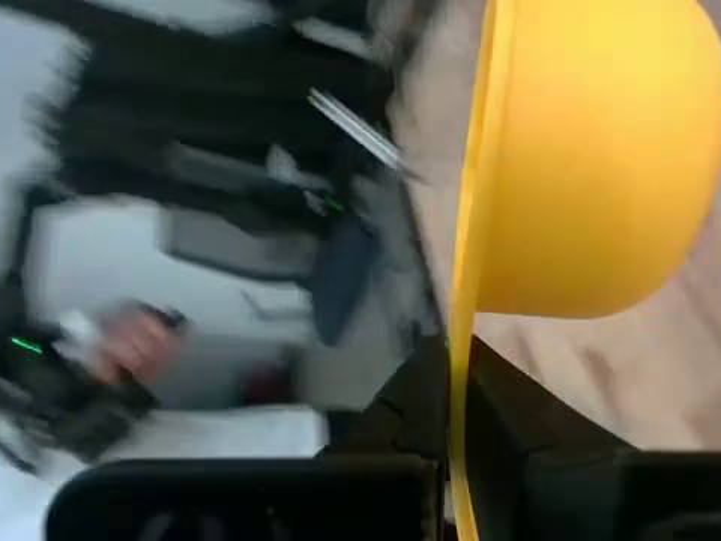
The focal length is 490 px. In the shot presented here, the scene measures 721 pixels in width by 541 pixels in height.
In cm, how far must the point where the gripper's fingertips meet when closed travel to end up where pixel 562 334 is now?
26.3

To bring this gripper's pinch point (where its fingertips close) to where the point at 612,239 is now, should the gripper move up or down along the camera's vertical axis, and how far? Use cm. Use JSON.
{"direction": "up", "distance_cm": 2.4}

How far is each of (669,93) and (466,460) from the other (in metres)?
0.074

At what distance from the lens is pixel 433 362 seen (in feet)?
0.288

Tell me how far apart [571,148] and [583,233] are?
0.016 metres

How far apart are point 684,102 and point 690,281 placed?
218 mm

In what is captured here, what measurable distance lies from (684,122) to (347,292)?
1.643 metres

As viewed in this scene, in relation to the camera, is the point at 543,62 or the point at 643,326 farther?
the point at 643,326

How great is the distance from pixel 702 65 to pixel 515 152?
0.130 feet

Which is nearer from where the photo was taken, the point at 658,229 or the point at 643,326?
the point at 658,229

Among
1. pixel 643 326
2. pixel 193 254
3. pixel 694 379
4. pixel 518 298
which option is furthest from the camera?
pixel 193 254

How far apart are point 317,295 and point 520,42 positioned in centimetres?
187.1

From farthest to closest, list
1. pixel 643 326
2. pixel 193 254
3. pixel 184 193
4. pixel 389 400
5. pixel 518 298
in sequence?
1. pixel 193 254
2. pixel 184 193
3. pixel 643 326
4. pixel 518 298
5. pixel 389 400

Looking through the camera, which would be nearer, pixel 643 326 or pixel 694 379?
pixel 694 379

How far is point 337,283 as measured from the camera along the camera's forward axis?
5.844 ft

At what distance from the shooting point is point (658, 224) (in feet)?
0.278

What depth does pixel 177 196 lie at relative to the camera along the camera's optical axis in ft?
2.774

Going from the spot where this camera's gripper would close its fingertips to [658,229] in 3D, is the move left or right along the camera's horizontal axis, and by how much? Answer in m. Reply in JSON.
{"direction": "right", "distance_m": 0.035}

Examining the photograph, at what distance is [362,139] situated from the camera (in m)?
0.676

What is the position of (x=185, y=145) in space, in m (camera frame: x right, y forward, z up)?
(-0.263, 0.764, 0.190)

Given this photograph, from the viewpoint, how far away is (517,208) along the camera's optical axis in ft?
0.274

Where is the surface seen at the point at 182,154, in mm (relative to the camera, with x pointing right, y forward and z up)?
(-272, 776, 179)

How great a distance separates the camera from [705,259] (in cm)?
24.8

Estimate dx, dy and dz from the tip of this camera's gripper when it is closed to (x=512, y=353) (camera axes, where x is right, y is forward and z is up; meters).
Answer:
(0.104, 0.278, -0.049)

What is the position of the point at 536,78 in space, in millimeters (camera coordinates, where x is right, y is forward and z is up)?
(29, 79, 32)

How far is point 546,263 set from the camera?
0.292 ft

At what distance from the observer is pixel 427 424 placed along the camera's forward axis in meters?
0.065
